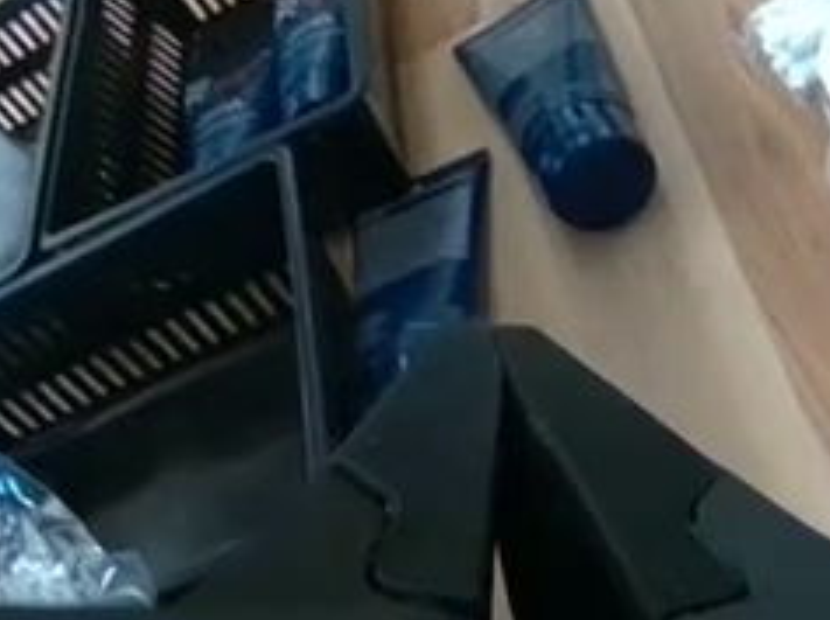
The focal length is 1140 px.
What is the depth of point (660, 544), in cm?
6.4
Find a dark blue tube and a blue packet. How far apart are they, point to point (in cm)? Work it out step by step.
Dark blue tube: at (534, 61), depth ≈ 32.1 cm
Blue packet: at (418, 243), depth ≈ 31.4 cm
Difference across the image ≈ 6.1 cm
Depth difference = 32.1 - 31.4 = 0.7 cm
Total distance = √(difference across the image² + depth difference²) = √(6.1² + 0.7²) = 6.1 cm
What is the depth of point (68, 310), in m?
0.330
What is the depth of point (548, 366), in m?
0.094
